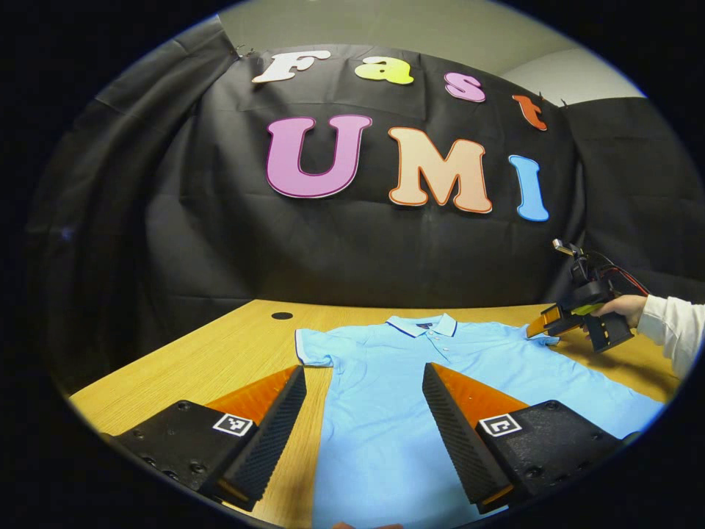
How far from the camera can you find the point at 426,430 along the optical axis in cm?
16.4

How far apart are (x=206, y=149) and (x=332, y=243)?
59.0cm

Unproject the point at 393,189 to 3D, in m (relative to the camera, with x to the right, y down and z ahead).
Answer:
(0.112, -0.239, 0.623)

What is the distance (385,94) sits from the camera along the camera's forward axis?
23.03 inches

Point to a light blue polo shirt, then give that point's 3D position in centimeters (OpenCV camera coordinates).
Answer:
[405,382], at (6.6, 17.3, 26.3)

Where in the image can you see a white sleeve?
(673, 327)

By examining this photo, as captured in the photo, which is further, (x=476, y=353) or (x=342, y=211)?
(x=342, y=211)

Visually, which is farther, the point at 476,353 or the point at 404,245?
the point at 404,245

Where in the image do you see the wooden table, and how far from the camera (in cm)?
(228,360), 29.3 cm

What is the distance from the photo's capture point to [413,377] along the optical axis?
276mm

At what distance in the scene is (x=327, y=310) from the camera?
0.622m

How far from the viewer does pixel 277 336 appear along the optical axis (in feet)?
1.349

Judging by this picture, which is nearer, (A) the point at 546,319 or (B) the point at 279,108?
(A) the point at 546,319

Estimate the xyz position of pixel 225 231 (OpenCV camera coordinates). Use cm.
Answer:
(-39.3, -11.8, 64.2)

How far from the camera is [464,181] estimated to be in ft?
2.011

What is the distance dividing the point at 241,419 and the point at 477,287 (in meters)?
0.732

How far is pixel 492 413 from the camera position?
0.226 ft

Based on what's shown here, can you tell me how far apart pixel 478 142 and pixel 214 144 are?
2.894 feet

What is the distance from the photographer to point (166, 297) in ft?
2.144

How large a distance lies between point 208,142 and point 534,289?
1.283m
